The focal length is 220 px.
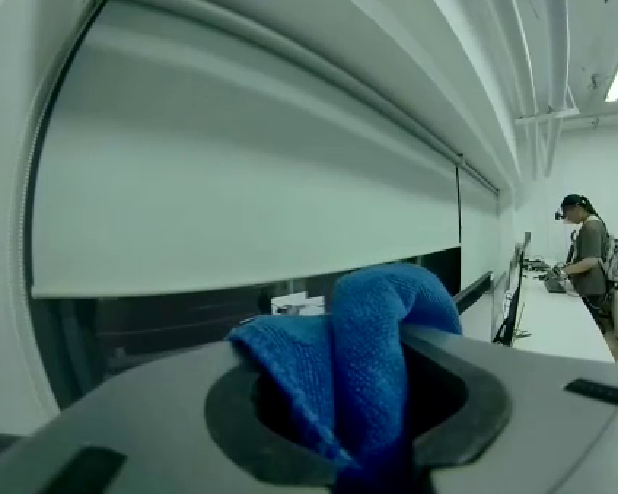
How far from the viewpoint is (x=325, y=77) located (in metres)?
0.540

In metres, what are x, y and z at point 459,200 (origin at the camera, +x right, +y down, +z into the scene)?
(1.017, -0.294, 1.247)

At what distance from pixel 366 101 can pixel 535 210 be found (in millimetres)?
3825

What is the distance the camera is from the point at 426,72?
0.504 metres

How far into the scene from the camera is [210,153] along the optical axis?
40.6cm

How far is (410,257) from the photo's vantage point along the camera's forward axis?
0.854 m

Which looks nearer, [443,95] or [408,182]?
[443,95]

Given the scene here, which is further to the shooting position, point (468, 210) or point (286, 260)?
point (468, 210)

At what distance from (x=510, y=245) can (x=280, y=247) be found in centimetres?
318.9

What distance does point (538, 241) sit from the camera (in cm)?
234.2

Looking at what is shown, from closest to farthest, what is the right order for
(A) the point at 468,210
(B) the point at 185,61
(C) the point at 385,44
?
(B) the point at 185,61, (C) the point at 385,44, (A) the point at 468,210

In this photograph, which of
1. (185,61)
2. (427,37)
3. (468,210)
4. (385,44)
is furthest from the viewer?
(468,210)

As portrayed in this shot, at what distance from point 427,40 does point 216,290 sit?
1.026m

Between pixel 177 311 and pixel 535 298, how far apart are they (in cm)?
208.2

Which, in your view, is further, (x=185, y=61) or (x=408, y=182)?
(x=408, y=182)

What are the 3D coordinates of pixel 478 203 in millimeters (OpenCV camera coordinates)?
(1507, -352, 1577)

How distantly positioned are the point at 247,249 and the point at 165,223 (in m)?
0.165

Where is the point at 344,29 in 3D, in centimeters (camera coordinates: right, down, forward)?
(6.7, -54.9, 39.4)

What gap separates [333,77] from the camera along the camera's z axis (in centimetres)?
54.0

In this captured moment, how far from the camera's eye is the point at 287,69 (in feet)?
1.562

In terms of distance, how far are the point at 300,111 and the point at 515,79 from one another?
1.118 m

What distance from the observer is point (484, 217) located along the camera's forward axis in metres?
1.718

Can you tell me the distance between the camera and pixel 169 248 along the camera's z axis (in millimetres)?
383
